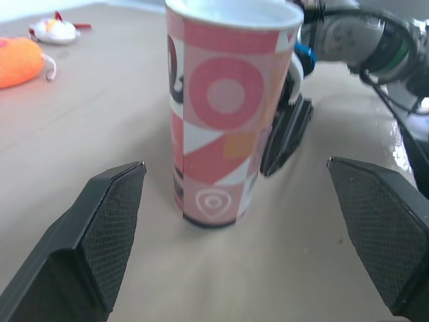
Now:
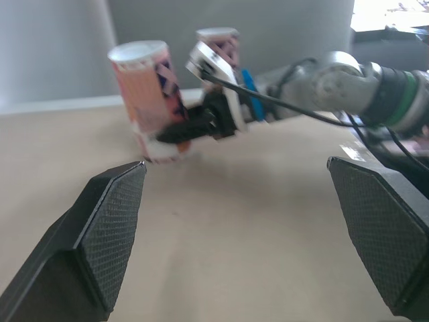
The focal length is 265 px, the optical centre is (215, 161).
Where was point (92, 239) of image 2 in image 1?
on the gripper
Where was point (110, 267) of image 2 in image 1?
on the gripper
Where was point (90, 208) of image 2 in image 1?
on the gripper
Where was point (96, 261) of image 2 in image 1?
on the gripper
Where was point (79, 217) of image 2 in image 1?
on the gripper
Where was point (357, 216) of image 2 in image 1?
on the gripper
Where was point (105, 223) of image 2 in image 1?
on the gripper
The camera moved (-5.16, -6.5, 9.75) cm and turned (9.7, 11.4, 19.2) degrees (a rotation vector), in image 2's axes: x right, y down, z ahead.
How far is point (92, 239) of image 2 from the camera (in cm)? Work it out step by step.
Same point in image 1: it moves with the camera, so can't triangulate
Depth: about 6.1 cm
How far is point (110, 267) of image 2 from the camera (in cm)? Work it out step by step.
Same point in image 1: it moves with the camera, so can't triangulate
Depth: about 6.8 cm
